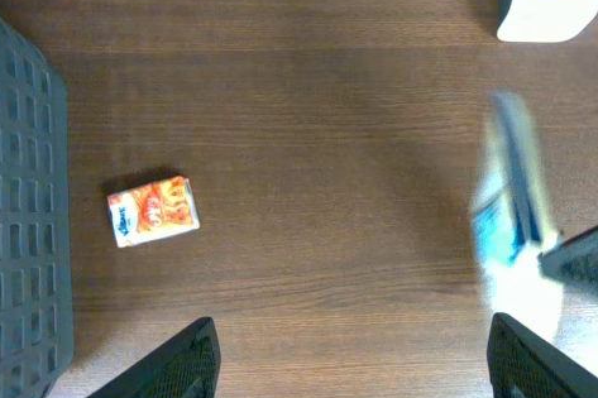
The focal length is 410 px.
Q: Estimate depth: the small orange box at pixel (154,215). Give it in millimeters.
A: Approximately 393 millimeters
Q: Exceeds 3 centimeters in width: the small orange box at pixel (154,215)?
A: Yes
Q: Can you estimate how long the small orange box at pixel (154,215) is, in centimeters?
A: Approximately 8 centimeters
